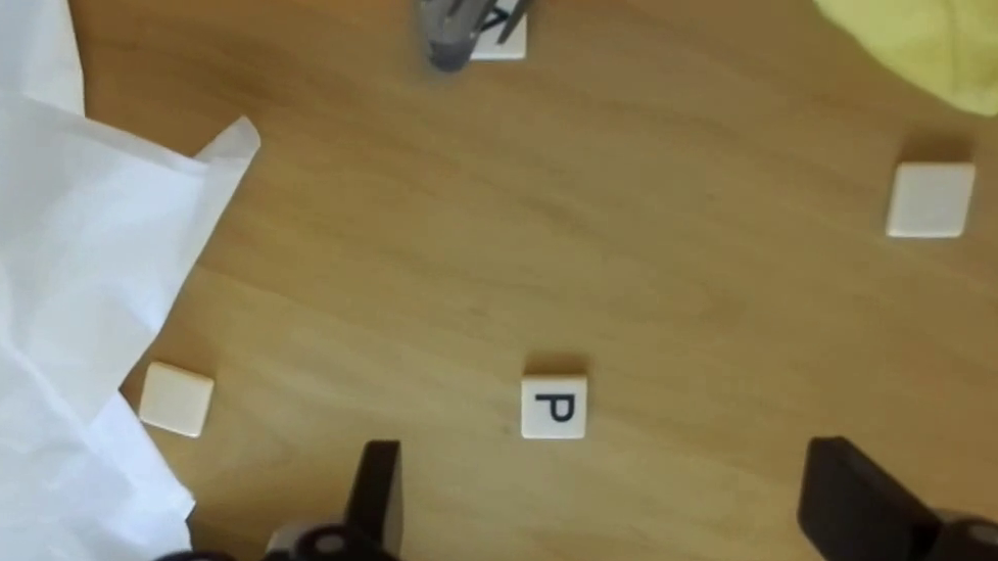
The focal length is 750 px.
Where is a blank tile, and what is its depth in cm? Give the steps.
Location: (935, 185)
Edge pixels: (892, 200), (969, 200)
Apparent size = 969 − 892 = 77 px
Actual size ≈ 2.0 cm
Depth = focal length × actual size / apparent size = 750 × 2.0 / 77 = 19.5 cm
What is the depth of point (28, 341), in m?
0.164
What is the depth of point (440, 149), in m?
0.196
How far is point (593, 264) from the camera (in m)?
0.204
